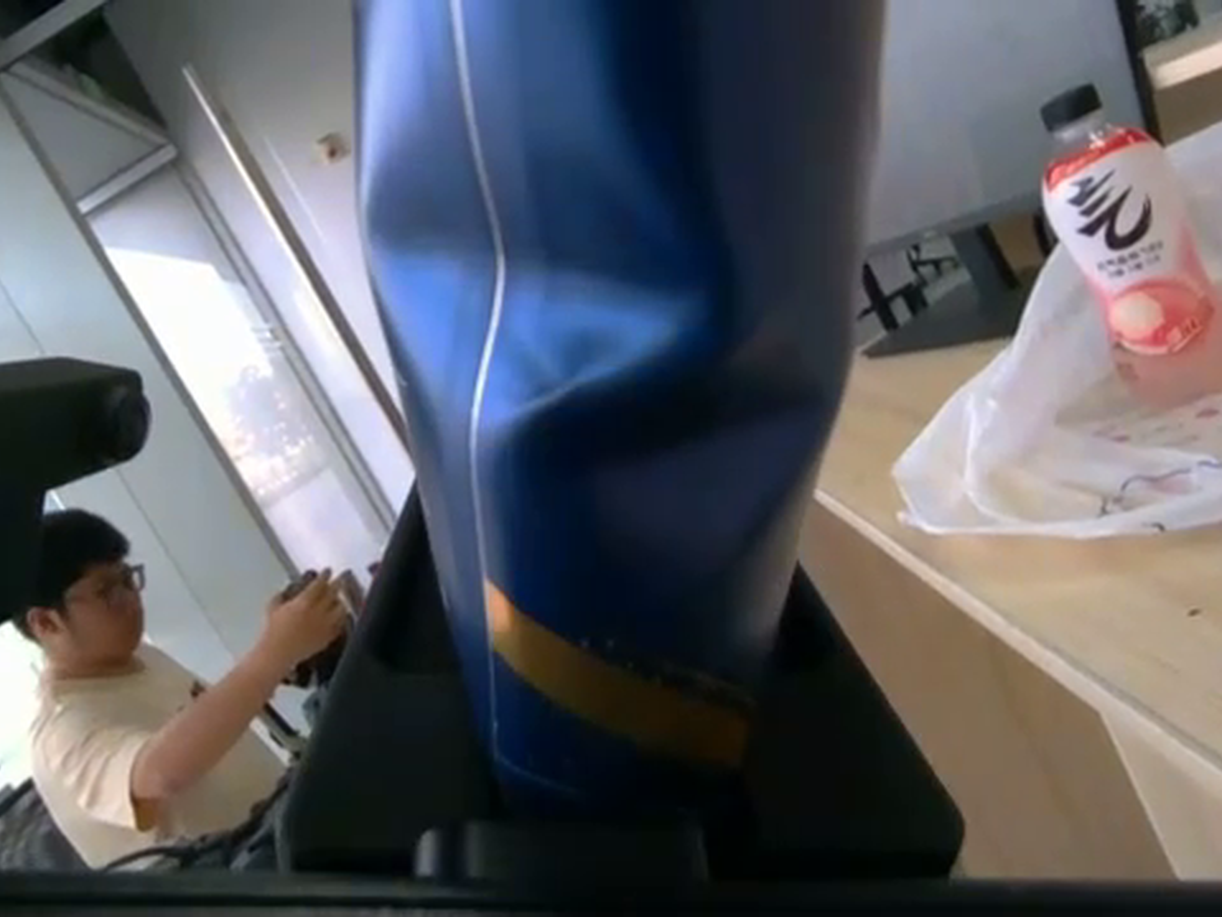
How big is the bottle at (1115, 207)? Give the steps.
True size ~ 21.6 cm
Opposite edges: (1067, 93), (1196, 396)
Size in the image = sqrt((1196 - 1067)**2 + (396 - 93)**2) = 329 px
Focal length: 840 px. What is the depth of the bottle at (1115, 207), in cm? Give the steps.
Depth = focal length * true size / size in the image = 840 * 21.6 / 329 = 55.1 cm
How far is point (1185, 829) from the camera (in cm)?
33.4
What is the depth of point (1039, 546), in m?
0.491
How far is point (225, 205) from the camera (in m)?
3.911
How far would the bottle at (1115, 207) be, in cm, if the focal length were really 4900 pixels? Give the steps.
Depth = focal length * true size / size in the image = 4900 * 21.6 / 329 = 321.7 cm
